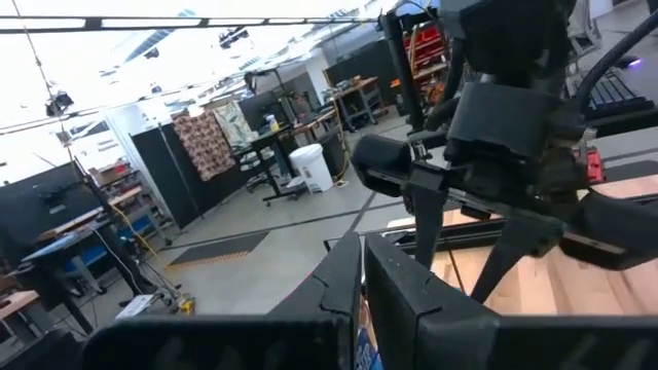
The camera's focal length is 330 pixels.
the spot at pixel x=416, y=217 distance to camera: 0.22 meters
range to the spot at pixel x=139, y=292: 3.17 meters
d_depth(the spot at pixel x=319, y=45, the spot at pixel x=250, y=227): 1.21 meters
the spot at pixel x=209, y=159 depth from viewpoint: 5.96 meters
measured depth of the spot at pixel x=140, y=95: 4.81 meters
